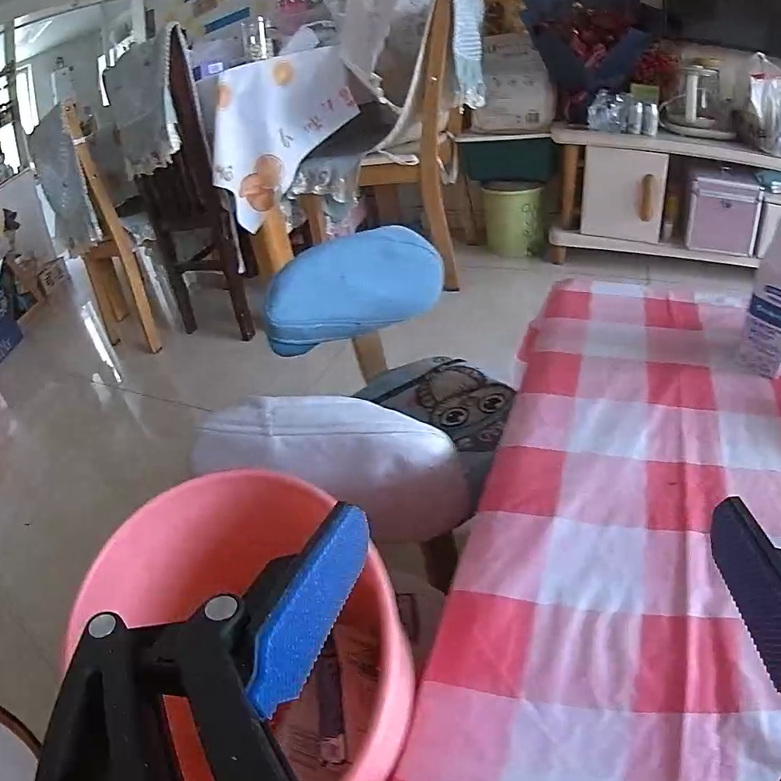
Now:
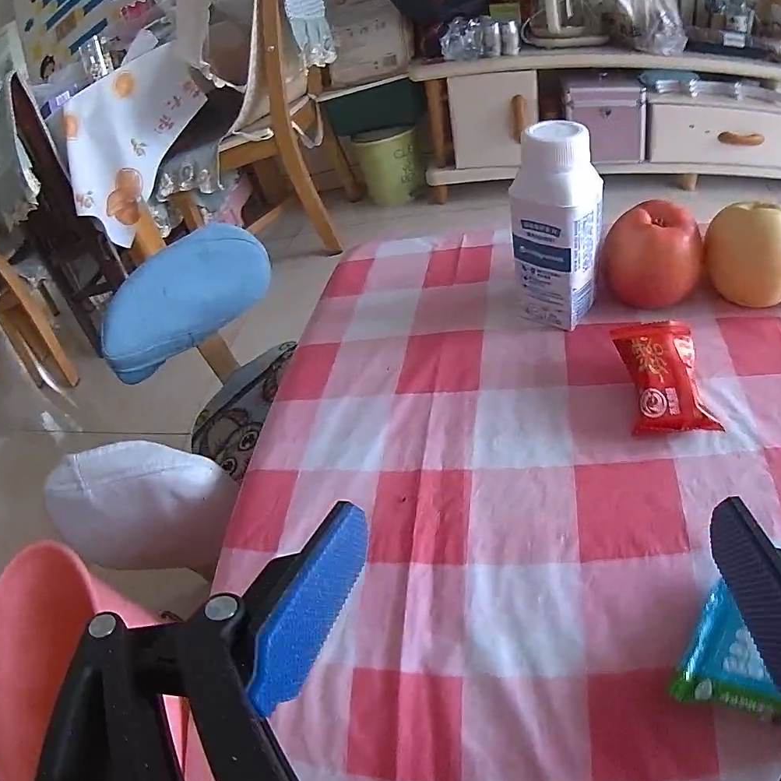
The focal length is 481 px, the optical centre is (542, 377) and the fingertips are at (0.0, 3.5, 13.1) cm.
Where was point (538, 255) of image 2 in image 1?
[770, 314]
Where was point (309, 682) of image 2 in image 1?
[596, 631]
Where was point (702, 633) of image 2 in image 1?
out of view
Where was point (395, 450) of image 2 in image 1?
[657, 446]
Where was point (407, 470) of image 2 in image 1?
[671, 462]
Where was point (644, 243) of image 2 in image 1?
out of view
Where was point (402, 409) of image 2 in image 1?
[656, 416]
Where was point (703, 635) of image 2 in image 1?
out of view
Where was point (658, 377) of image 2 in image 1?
out of view
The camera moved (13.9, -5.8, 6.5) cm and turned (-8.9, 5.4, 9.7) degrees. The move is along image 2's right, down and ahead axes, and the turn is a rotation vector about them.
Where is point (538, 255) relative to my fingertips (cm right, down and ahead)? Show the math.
Same point in image 1: (770, 314)
Lens distortion: too large to triangulate
Depth ≈ 29.4 cm
Right of the camera ≈ -0.3 cm
Down from the camera ≈ -7.6 cm
From the fingertips = (right, down, depth) − fingertips = (-0.3, -7.6, 29.4) − (0.0, 3.5, 13.1) = (-0.3, -11.1, 16.3) cm
Between the fingers? no
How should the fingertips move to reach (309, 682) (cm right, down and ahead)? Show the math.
Same point in image 1: (596, 631)
Lens distortion: too large to triangulate
Depth ≈ 17.9 cm
Right of the camera ≈ -11.4 cm
Down from the camera ≈ 14.9 cm
From the fingertips = (right, down, depth) − fingertips = (-11.4, 14.9, 17.9) − (0.0, 3.5, 13.1) = (-11.4, 11.4, 4.8) cm
Between the fingers? no
